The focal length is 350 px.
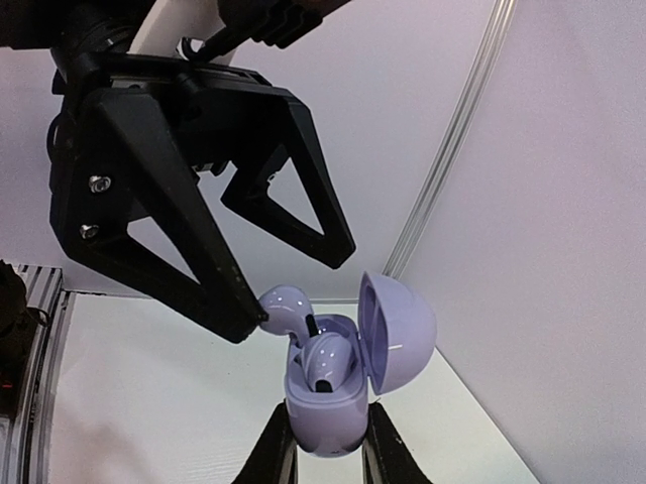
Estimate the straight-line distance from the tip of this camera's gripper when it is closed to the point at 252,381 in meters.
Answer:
0.43

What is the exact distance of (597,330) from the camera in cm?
40.4

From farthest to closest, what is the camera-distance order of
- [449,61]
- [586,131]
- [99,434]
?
[449,61] > [586,131] > [99,434]

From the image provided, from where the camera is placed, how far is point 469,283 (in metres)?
0.64

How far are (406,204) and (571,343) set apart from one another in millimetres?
454

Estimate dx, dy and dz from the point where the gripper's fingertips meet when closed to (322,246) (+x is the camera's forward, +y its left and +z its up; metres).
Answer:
(0.063, 0.002, 0.050)

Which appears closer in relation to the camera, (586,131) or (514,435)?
(586,131)

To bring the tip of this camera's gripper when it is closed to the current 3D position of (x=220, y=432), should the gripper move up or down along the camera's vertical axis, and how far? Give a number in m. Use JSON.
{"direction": "down", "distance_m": 0.196}

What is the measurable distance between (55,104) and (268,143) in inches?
18.51

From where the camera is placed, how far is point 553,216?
0.49 m

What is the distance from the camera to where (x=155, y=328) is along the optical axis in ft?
1.64

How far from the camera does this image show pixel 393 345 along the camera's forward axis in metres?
0.08

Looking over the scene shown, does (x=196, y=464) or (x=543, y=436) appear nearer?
(x=196, y=464)

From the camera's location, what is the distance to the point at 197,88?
109mm

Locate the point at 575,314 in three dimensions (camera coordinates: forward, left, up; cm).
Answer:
(44.0, -40.1, -11.7)

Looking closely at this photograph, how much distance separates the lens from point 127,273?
101mm

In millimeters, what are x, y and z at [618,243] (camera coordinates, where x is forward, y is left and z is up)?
(387, -442, -4)

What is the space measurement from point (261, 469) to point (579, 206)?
1.923 ft

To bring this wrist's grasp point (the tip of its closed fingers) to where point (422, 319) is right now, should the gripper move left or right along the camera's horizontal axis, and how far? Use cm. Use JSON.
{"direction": "right", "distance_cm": 2.5}

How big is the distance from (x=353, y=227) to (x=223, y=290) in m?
0.65

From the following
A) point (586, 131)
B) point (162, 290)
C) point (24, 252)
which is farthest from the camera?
point (24, 252)

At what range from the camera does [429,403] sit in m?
0.54

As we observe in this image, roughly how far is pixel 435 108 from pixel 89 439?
79.6 cm

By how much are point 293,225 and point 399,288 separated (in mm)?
79

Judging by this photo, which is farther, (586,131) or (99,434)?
(586,131)

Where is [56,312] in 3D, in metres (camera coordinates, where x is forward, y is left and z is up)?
(0.441, 0.443, -0.117)

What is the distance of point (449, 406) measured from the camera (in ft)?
1.79
